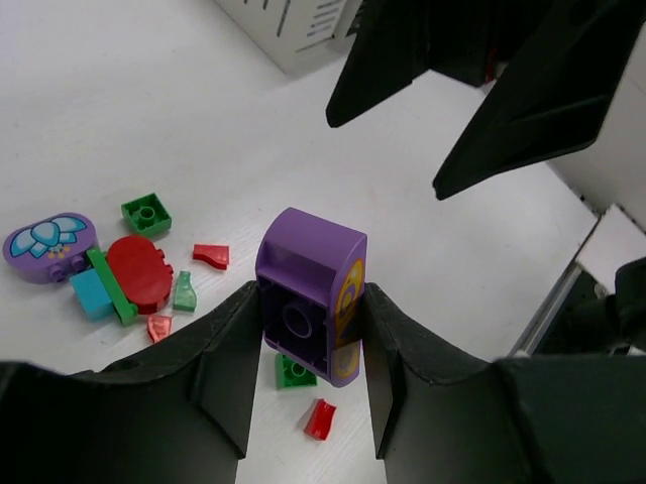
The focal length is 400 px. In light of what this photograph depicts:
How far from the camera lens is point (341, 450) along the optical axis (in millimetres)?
351

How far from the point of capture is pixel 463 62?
0.720 ft

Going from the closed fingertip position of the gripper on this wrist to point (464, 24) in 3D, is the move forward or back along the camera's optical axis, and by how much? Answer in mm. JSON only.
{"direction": "forward", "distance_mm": 57}

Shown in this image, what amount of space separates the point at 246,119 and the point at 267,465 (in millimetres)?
366

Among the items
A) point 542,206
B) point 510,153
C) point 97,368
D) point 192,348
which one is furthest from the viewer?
point 542,206

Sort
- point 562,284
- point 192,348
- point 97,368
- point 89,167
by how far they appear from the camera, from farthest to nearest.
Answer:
point 562,284 → point 89,167 → point 97,368 → point 192,348

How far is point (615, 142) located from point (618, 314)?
13.57 inches

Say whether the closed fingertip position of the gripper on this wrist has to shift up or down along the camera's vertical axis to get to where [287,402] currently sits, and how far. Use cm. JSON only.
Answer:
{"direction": "down", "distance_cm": 12.2}

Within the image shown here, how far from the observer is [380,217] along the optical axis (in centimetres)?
48.2

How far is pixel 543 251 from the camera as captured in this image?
0.571 meters

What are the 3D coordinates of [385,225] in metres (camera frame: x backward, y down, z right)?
(-0.480, -0.027, 0.072)

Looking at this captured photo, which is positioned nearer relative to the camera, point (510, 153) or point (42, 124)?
point (510, 153)

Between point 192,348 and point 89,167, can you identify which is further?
point 89,167

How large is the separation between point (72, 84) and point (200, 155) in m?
0.146

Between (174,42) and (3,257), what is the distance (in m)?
0.313

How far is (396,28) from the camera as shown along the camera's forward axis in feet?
0.678

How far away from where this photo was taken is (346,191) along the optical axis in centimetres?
48.0

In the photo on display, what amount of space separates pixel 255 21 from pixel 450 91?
1.101 feet

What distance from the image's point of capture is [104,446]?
3.7 cm

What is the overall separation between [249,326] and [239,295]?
0.88 inches

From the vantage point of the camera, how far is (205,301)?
362 millimetres

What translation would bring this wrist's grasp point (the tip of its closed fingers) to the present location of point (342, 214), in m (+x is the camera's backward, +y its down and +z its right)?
(-0.314, -0.055, 0.025)

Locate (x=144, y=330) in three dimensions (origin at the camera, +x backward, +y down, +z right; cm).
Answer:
(-33.3, 7.0, -15.3)

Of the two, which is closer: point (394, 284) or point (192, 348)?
point (192, 348)

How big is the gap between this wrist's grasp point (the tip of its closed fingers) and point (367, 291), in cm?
2.7

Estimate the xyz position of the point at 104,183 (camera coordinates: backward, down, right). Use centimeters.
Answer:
(-37.3, -6.2, -21.1)

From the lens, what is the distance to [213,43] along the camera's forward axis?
50.0 centimetres
